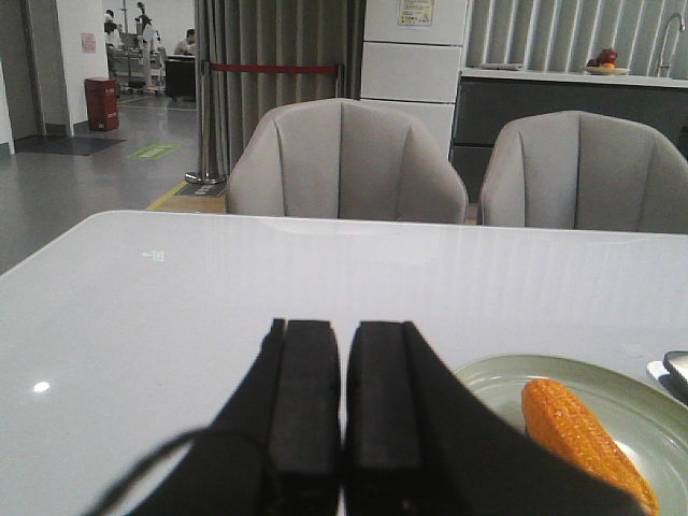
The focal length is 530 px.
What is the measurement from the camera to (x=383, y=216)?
1145 millimetres

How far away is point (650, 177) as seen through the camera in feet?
3.70

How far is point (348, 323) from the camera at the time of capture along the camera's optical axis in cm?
55.6

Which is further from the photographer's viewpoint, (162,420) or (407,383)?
(162,420)

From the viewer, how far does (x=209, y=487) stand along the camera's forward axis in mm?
64

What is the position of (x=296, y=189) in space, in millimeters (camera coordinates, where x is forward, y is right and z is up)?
(1123, -104, 95)

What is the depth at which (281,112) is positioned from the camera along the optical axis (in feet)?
3.73

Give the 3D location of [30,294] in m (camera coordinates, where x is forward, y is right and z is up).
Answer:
(0.577, -0.341, -0.065)

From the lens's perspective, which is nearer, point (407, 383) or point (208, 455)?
point (208, 455)

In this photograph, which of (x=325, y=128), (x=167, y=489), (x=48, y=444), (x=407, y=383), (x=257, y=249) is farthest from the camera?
(x=325, y=128)

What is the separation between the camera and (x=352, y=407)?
89 mm

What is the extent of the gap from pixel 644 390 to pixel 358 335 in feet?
1.31

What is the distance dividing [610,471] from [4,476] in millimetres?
375

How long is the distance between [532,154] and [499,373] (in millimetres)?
824

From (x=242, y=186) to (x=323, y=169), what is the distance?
0.653ft

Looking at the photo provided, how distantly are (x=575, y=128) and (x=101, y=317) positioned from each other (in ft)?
3.45

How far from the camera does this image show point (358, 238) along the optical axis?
0.81 m

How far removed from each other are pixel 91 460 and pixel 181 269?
12.94 inches

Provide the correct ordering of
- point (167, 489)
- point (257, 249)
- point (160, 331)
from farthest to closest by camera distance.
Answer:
point (257, 249)
point (160, 331)
point (167, 489)

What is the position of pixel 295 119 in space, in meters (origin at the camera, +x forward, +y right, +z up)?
(1.125, -0.106, 0.244)

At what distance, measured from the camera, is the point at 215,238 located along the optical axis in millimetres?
776

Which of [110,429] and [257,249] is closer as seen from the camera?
[110,429]

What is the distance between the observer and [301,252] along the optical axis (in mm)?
744
